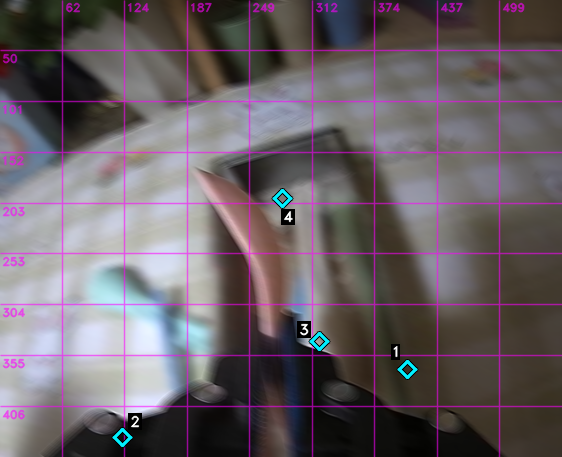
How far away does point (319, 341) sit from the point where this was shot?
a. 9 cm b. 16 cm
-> b
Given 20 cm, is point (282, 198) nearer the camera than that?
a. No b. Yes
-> a
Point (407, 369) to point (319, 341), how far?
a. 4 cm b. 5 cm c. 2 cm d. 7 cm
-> b
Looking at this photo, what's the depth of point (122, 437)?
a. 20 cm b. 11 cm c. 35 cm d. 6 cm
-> d
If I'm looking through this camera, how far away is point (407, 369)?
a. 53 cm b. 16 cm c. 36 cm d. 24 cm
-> b
